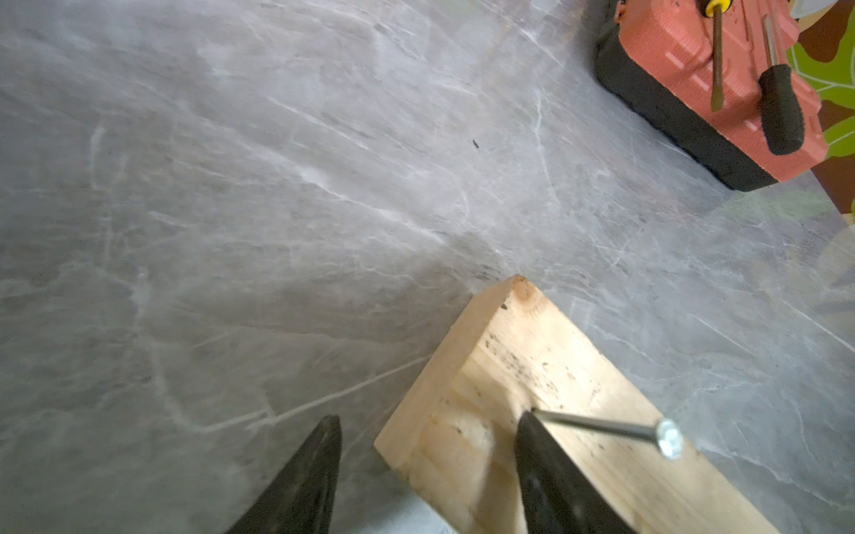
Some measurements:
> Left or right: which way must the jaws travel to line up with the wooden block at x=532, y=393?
Right, judging by the image.
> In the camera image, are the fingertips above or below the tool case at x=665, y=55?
The fingertips appear below the tool case at x=665, y=55 in the camera image.
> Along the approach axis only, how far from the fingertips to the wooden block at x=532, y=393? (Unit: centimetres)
I'd say 1.1 centimetres.
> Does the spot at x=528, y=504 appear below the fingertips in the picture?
Yes.
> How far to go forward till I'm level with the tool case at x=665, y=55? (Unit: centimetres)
Roughly 19.9 centimetres ahead of the tips.
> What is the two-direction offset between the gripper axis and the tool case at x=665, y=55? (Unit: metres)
To center the tool case at x=665, y=55 on the tool axis, the gripper moves 0.177 metres to the right and 0.117 metres up.
